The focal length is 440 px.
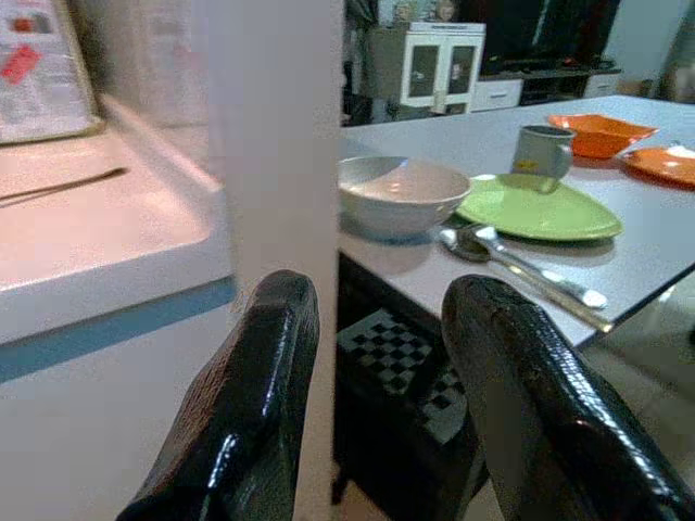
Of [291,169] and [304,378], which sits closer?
[304,378]

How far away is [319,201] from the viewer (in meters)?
0.343

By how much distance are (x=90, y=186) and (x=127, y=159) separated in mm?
77

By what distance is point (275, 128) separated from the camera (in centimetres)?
29.5

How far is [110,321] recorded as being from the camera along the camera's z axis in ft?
0.968

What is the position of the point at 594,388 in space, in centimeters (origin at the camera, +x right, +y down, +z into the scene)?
(3.5, 1.8, 6.2)

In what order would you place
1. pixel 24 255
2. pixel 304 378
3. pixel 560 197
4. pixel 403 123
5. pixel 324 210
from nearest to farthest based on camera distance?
pixel 304 378, pixel 24 255, pixel 324 210, pixel 560 197, pixel 403 123

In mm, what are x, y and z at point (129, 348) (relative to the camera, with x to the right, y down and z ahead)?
(-156, 66, 315)

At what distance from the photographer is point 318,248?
366 millimetres

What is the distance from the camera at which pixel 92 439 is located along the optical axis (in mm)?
330

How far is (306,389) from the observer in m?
0.087

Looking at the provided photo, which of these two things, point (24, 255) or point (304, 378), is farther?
point (24, 255)

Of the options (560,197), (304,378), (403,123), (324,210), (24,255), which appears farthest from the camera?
(403,123)

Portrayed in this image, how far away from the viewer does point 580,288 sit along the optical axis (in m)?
0.428

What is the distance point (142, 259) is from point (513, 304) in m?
0.259

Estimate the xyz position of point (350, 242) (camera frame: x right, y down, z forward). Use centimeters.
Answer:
(0.3, -1.6, 49.5)

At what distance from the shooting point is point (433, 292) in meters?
0.415

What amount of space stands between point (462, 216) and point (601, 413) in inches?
20.12

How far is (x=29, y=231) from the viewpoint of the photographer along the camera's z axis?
309mm

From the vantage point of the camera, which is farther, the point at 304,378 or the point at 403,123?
the point at 403,123

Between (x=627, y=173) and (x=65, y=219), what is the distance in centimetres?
84.4

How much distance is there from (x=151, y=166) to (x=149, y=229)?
0.135m

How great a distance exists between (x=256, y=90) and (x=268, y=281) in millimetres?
217
